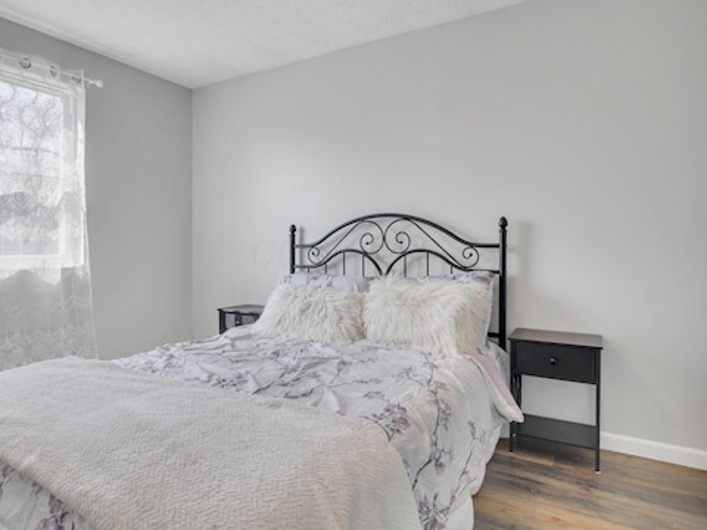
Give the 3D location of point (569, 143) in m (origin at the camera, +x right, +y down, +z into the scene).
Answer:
(1.27, -0.72, 2.63)

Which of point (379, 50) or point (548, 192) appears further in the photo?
point (379, 50)

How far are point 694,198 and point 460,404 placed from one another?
1701 mm

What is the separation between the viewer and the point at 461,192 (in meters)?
2.94

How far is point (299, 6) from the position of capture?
107 inches

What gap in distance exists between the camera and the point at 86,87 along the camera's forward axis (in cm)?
322

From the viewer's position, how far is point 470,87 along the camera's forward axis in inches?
114

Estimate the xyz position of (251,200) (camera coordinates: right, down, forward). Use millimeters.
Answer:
(-900, -567, 3868)

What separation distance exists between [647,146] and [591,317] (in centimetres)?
99

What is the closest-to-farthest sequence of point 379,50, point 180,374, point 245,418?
point 245,418 < point 180,374 < point 379,50

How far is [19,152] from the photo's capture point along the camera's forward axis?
2.75m

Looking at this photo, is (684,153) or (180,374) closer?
(180,374)

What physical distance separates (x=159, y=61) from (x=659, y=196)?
3.61m

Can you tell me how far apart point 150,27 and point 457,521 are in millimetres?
3358

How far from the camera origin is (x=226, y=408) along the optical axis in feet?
4.64

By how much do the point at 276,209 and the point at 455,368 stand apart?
221 centimetres

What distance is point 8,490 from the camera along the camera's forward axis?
1.22 metres

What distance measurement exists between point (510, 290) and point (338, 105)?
1.87 metres

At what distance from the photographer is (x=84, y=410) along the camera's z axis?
4.59 feet

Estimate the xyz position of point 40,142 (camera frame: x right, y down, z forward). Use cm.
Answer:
(-206, -81, 287)

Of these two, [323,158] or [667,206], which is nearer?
[667,206]

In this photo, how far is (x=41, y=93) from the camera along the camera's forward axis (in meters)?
2.88

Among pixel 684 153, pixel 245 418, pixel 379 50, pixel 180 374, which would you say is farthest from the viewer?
pixel 379 50
